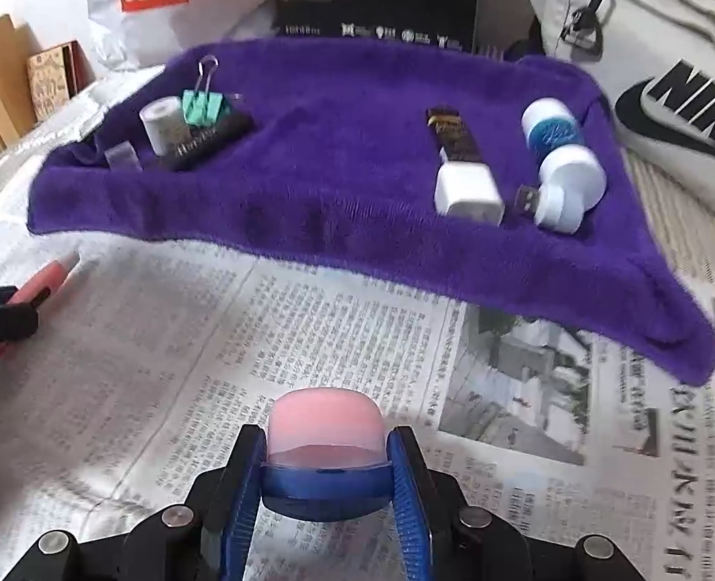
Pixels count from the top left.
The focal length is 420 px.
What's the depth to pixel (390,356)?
Roughly 16.2 centimeters.
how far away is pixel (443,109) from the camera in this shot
Roughly 26.0 centimeters.
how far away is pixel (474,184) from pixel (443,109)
Roughly 10.7 centimeters.
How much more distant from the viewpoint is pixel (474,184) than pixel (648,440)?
Roughly 4.8 centimeters.
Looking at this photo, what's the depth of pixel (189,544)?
Roughly 6.4 centimeters.
